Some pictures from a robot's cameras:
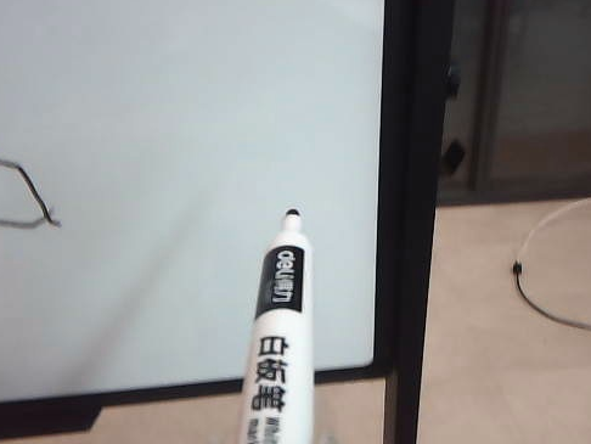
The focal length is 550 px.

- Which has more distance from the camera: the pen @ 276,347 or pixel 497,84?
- Pixel 497,84, by depth.
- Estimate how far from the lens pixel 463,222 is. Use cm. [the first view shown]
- Somewhere near 219.9 centimeters.
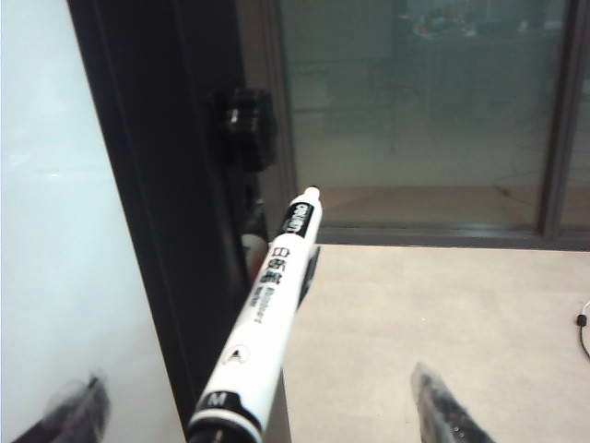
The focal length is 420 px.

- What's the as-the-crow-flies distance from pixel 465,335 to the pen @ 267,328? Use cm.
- I get 141.5 centimeters.
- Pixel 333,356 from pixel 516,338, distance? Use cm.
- Somewhere around 61.8 centimeters.
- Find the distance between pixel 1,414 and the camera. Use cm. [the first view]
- Estimated at 43.8 centimeters.
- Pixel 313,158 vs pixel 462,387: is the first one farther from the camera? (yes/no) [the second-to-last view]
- no
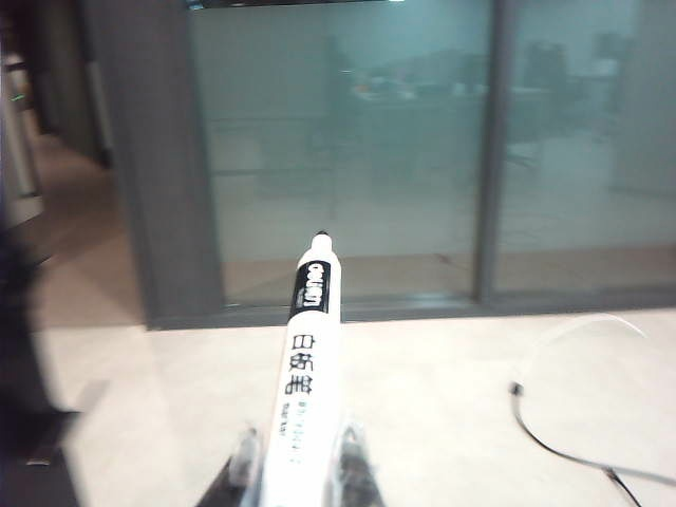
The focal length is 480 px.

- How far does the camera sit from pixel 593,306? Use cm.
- I'd estimate 211.8 centimeters.
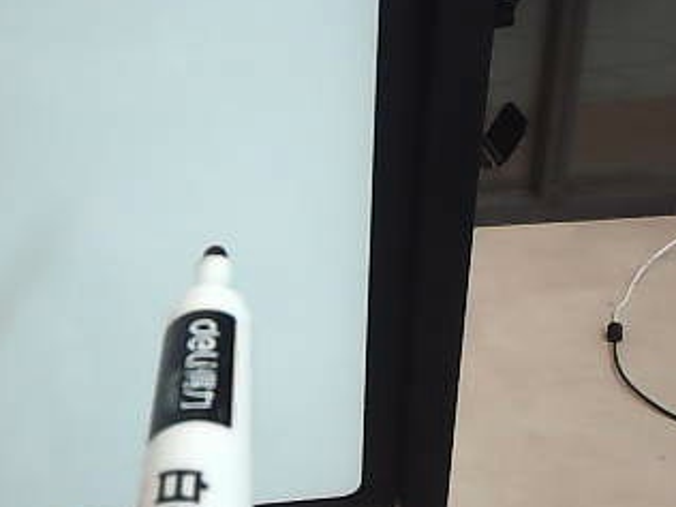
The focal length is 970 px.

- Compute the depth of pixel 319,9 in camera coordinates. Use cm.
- Close to 35.3 centimeters.
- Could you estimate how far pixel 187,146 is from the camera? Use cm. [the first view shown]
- Maybe 36.5 centimeters.
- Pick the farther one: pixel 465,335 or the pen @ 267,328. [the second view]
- Probably pixel 465,335.
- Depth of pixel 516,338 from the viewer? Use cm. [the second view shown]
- Estimated at 138.4 centimeters.
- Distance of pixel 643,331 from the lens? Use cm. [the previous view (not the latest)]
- Roughly 196.3 centimeters from the viewpoint.
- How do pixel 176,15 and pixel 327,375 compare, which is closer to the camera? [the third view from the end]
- That's pixel 176,15.
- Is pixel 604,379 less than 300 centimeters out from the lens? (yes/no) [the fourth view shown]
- yes
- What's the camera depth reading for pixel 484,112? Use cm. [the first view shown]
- I'd say 221.7 centimeters.
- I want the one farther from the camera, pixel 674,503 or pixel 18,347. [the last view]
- Pixel 674,503, it's more distant.
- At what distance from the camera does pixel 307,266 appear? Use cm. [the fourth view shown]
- Depth: 39.9 centimeters.
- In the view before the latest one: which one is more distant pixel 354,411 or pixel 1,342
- Pixel 354,411 is farther.
